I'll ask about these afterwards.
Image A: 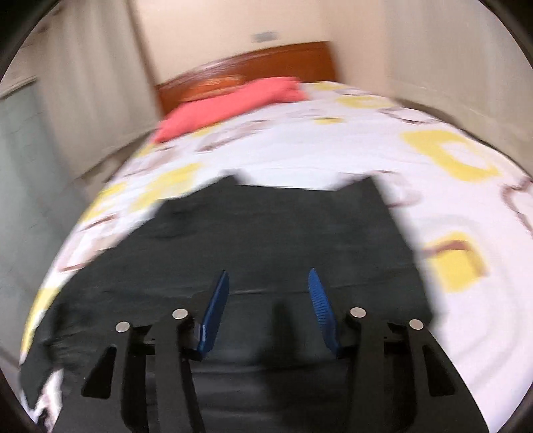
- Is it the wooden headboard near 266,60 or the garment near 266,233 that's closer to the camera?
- The garment
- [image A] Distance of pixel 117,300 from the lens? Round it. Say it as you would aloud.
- Twenty-one centimetres
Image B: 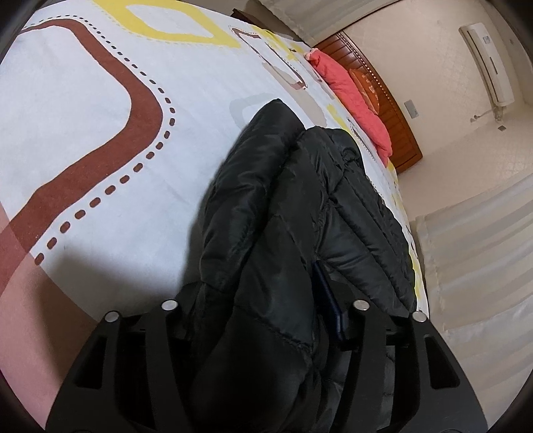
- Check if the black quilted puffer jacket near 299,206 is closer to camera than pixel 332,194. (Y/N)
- Y
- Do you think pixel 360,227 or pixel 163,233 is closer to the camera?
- Pixel 163,233
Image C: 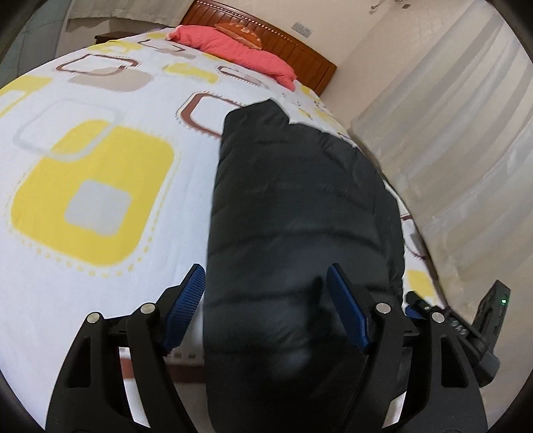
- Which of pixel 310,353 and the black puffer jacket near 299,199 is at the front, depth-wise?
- Pixel 310,353
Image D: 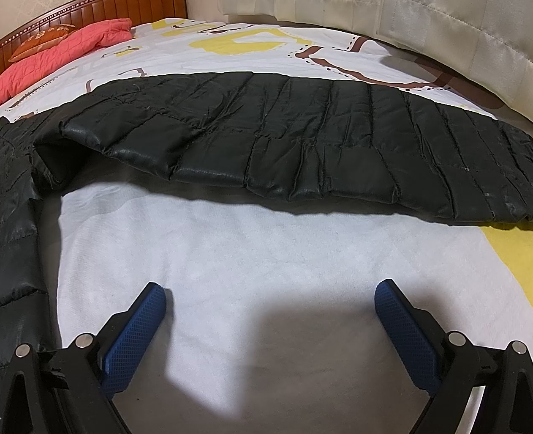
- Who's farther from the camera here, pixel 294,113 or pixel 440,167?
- Pixel 294,113
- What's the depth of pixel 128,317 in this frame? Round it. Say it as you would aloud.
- Eight centimetres
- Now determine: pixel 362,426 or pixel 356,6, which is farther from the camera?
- Pixel 356,6
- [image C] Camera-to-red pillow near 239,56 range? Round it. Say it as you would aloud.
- Ninety-four centimetres
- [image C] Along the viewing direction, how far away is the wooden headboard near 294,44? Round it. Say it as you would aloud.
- One hundred twenty-four centimetres
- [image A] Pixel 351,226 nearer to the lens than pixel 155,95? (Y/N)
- Y
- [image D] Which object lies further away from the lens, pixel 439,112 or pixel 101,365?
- Pixel 439,112
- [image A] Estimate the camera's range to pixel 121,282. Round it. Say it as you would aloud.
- Twenty-four centimetres
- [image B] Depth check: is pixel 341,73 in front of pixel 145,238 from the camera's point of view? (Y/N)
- N
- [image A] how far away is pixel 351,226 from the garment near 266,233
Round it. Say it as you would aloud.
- Ten centimetres
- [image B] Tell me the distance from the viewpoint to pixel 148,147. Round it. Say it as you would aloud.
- Eleven centimetres
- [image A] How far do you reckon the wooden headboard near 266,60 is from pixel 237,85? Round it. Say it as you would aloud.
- Forty-six centimetres
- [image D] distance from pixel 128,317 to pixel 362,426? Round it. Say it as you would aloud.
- Nine centimetres
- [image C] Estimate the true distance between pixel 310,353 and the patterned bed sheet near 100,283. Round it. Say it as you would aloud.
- Sixteen centimetres
